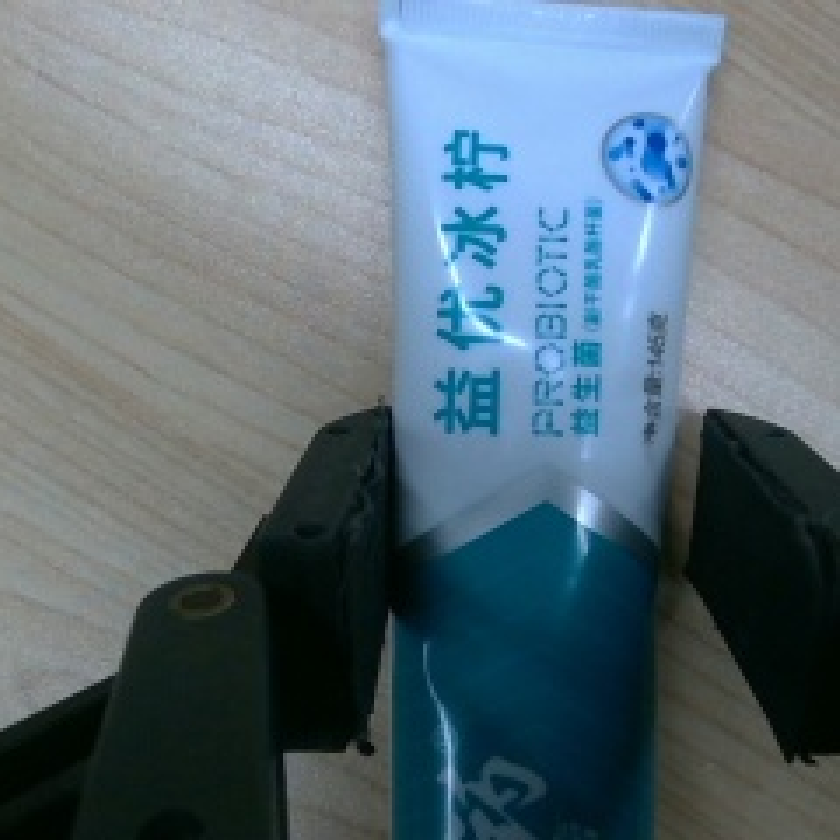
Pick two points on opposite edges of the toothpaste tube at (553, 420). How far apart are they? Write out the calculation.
True size ≈ 3.1 cm
Edges: (397, 420), (673, 420)
Apparent size = 673 - 397 = 276 px
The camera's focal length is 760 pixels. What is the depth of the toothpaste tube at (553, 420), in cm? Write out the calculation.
Depth = focal length * true size / apparent size = 760 * 3.1 / 276 = 8.5 cm
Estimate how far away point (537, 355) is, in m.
0.083
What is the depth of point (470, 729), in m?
0.080
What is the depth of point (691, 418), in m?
0.110
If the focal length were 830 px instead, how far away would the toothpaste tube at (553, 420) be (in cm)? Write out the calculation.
Depth = focal length * true size / apparent size = 830 * 3.1 / 276 = 9.3 cm
